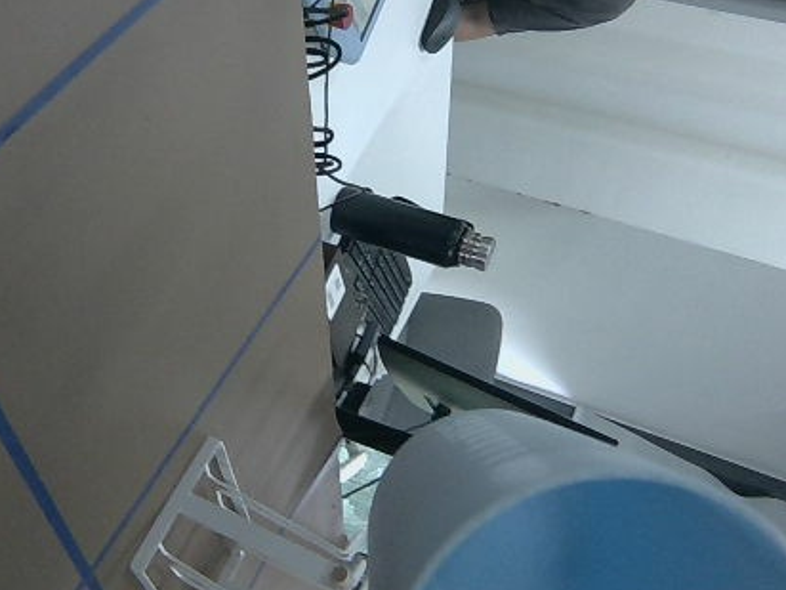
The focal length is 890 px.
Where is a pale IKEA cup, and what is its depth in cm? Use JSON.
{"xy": [619, 541], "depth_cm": 22.7}
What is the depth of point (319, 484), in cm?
119.9
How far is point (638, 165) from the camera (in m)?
2.557
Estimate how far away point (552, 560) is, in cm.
23.9
